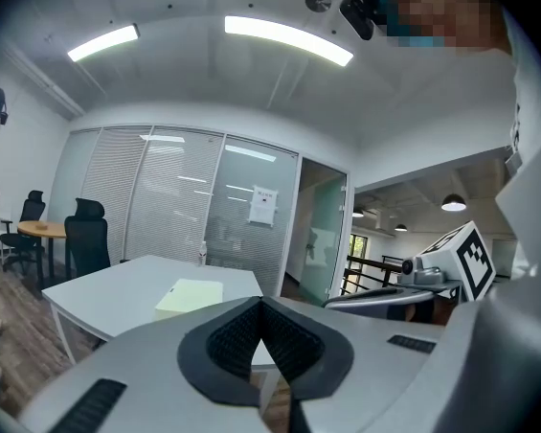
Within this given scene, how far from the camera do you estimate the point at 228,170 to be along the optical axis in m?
1.835

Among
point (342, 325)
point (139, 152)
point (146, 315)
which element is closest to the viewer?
point (342, 325)

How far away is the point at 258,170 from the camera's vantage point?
6.354ft

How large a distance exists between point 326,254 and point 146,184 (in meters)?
3.001

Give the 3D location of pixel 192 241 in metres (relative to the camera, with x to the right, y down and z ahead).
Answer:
(-0.967, 0.308, 1.641)

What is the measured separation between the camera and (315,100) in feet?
7.580

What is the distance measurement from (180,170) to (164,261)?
122.4 cm

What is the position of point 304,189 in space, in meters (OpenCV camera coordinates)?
(0.643, -0.513, 2.661)

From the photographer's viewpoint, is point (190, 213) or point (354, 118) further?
point (354, 118)

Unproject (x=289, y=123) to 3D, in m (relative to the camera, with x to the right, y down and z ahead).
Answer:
(0.321, -1.529, 2.164)

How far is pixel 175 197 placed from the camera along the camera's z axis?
1642 mm

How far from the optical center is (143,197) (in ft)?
5.024

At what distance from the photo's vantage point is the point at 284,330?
7.3 centimetres

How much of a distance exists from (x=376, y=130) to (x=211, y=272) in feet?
10.396

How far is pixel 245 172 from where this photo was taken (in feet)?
6.204

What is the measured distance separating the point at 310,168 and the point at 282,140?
63.6 cm

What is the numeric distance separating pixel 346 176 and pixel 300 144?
38.45 inches

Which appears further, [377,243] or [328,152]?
[377,243]

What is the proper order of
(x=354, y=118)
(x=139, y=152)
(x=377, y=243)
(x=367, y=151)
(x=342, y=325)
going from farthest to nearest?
(x=377, y=243), (x=354, y=118), (x=367, y=151), (x=139, y=152), (x=342, y=325)

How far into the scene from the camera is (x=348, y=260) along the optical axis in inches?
85.34

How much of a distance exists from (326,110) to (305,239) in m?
2.634

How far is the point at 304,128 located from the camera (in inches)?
87.32

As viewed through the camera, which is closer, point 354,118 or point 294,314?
point 294,314
